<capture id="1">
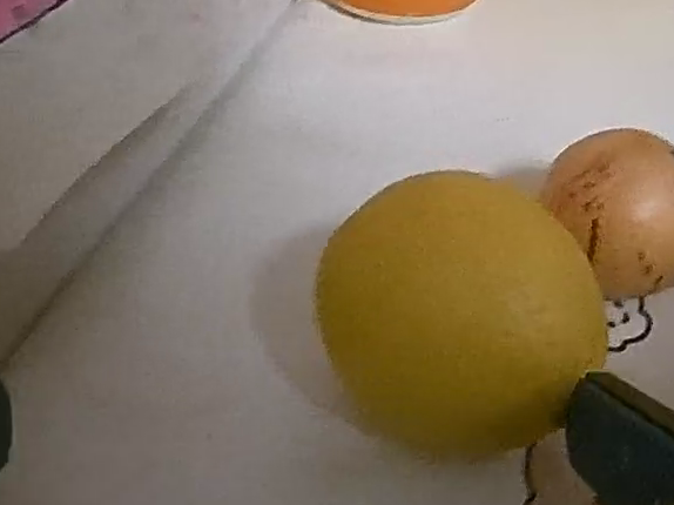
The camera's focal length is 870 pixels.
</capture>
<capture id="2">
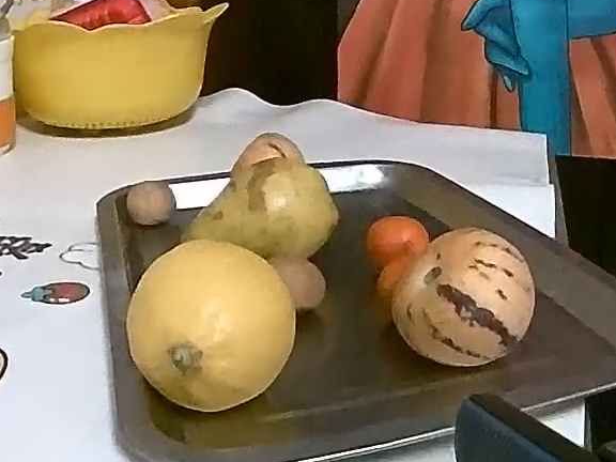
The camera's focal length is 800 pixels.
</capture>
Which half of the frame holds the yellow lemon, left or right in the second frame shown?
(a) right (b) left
(b) left
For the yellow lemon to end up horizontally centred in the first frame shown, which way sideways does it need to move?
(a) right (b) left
(b) left
